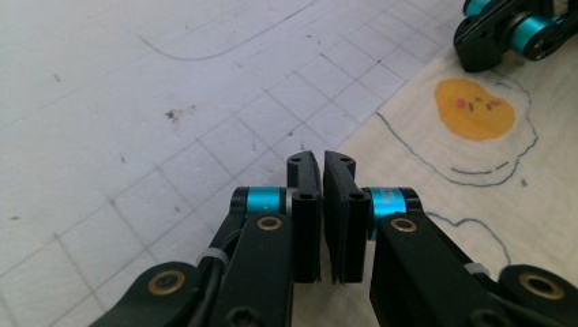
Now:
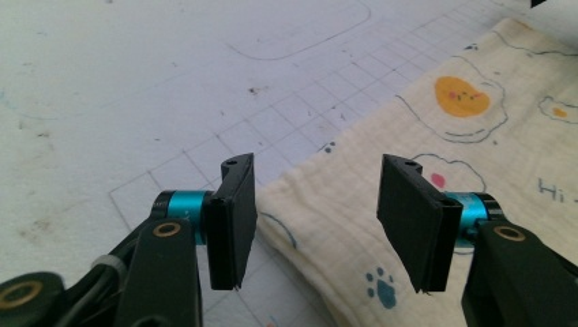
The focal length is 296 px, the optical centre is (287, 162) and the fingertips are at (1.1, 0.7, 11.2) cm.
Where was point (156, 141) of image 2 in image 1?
[12, 220]
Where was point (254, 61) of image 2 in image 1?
[177, 64]
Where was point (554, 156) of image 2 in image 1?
out of view
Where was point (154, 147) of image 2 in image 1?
[8, 232]
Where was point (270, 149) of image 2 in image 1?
[192, 217]
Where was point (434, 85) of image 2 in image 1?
[434, 89]
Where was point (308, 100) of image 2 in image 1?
[254, 123]
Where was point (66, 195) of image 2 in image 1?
out of view
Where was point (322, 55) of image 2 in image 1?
[277, 45]
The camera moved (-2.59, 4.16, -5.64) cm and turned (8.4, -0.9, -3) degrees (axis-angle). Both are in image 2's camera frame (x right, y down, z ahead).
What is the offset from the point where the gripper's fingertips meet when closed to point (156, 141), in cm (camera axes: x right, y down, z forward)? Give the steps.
Same point in image 1: (12, 220)
Lens distortion: small
With the camera's turn undone = (12, 220) rotated by (-8.4, 0.9, 3) degrees = (7, 250)
Disparity in x = 7 - 156 = -149 px
Pixels from centre = 7 - 287 = -280 px
Depth = (focal length × move right - pixels from centre × move ahead) / disparity = (296 × (-2.59) - (-280) × (-5.64)) / (-149) = (-766.64 - 1579.2) / (-149) = -2345.84 / (-149) = 15.7 cm
Right of the camera = (x - centre x) × depth / focal length = (156 - 287) × 15.7 / 296 = -6.9 cm
Down from the camera = (y - centre y) × depth / focal length = (141 - 162) × 15.7 / 296 = -1.1 cm
Offset = (right, down, depth) - fingertips = (-6.9, -1.1, 15.7) - (1.1, 0.7, 11.2) = (-8.0, -1.8, 4.5) cm
Between the fingers? no
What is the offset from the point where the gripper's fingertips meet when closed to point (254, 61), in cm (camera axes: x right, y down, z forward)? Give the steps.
Same point in image 1: (177, 64)
Lens distortion: small
With the camera's turn undone = (177, 64) rotated by (-8.4, 0.9, 3) degrees = (190, 105)
Disparity in x = 190 - 254 = -64 px
Pixels from centre = 190 - 287 = -97 px
Depth = (focal length × move right - pixels from centre × move ahead) / disparity = (296 × (-2.59) - (-97) × (-5.64)) / (-64) = (-766.64 - 547.08) / (-64) = -1313.72 / (-64) = 20.5 cm
Right of the camera = (x - centre x) × depth / focal length = (254 - 287) × 20.5 / 296 = -2.3 cm
Down from the camera = (y - centre y) × depth / focal length = (61 - 162) × 20.5 / 296 = -7.0 cm
Offset = (right, down, depth) - fingertips = (-2.3, -7.0, 20.5) - (1.1, 0.7, 11.2) = (-3.4, -7.7, 9.3) cm
Between the fingers? no
